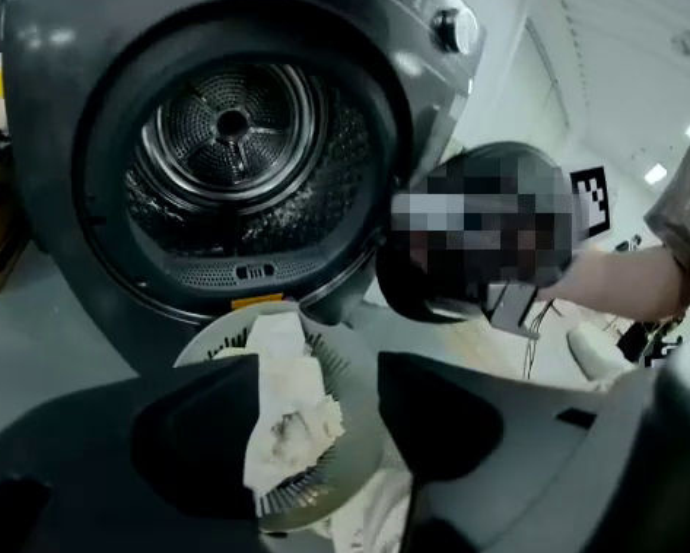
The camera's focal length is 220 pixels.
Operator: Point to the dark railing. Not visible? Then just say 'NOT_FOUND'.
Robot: NOT_FOUND
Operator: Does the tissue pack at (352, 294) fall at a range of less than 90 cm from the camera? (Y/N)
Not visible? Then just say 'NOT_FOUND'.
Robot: NOT_FOUND
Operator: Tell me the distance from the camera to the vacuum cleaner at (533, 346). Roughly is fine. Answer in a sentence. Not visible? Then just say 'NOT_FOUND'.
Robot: NOT_FOUND
Operator: Does this frame include the drum? (Y/N)
Robot: Y.
